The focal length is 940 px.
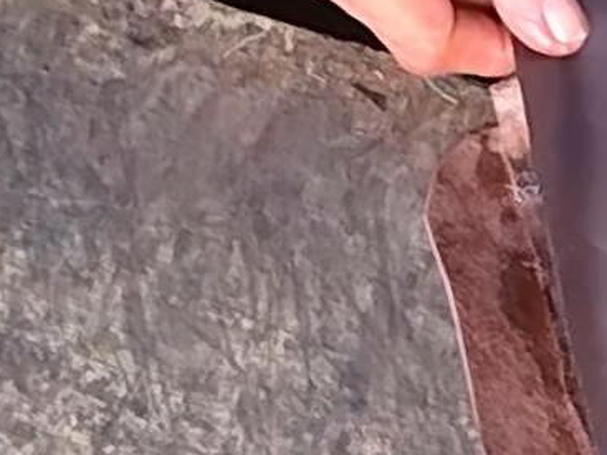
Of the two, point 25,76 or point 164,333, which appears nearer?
point 164,333

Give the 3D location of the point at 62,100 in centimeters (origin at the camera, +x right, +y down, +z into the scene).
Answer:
(-7.2, -3.8, 28.6)

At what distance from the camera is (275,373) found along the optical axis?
258mm

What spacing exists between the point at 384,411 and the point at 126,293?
3.15 inches

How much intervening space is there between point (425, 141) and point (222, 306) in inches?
3.08

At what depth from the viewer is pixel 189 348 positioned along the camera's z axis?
0.260 meters

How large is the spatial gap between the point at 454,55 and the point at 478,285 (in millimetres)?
63

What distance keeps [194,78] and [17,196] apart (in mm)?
63

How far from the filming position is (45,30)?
294 millimetres

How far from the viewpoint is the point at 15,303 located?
26.6cm

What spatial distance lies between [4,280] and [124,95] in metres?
0.066

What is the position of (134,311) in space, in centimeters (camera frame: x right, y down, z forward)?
(-4.8, 2.4, 26.4)

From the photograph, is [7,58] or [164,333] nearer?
[164,333]

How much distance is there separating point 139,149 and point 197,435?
87 millimetres

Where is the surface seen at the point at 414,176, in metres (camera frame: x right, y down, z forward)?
(0.032, -0.015, 0.278)

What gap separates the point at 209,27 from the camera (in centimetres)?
29.5

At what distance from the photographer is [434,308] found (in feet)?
0.864

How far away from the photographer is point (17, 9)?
296 millimetres

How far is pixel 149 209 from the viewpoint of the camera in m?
0.275

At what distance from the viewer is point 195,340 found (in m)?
0.261
